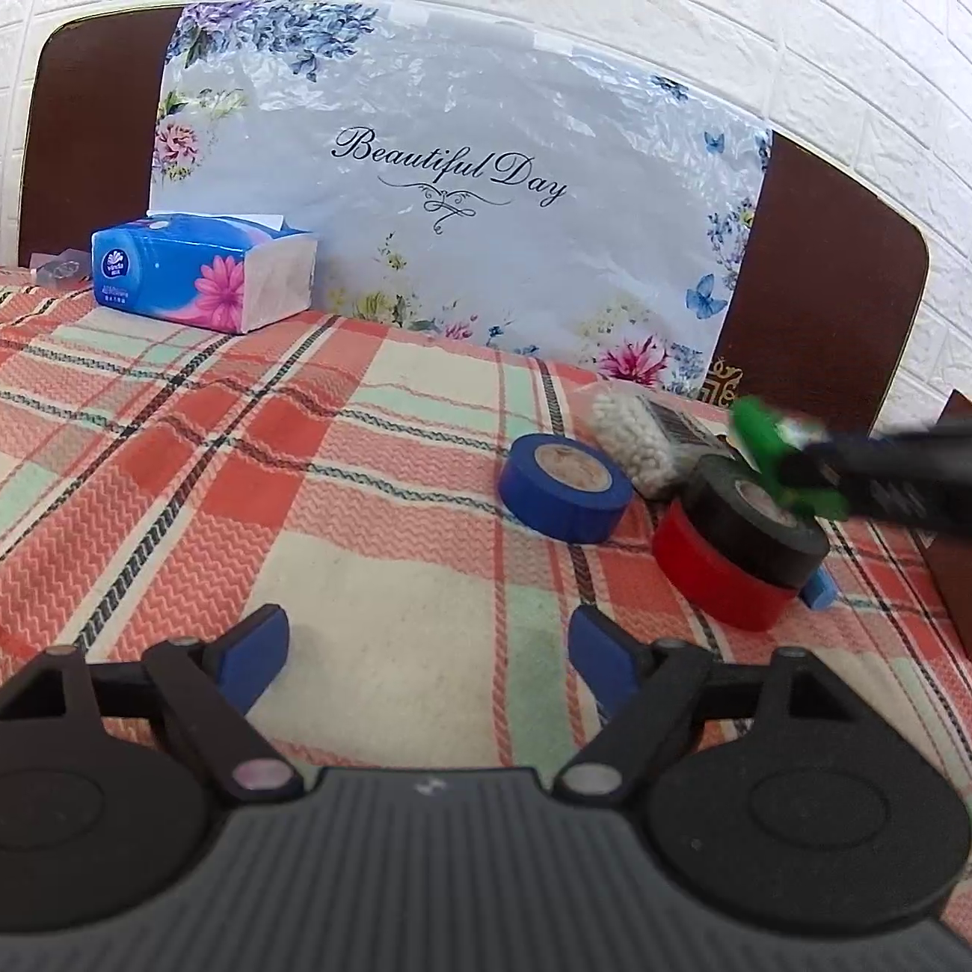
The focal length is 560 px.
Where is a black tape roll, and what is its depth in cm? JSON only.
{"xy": [759, 523], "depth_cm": 19.3}
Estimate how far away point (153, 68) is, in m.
0.315
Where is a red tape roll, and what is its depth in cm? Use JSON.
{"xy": [713, 580], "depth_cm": 19.4}
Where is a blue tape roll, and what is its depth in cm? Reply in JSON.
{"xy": [565, 487], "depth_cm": 21.7}
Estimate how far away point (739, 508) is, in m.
0.200
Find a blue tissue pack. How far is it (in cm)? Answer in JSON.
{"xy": [205, 269], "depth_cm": 30.0}
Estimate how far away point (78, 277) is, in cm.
36.7
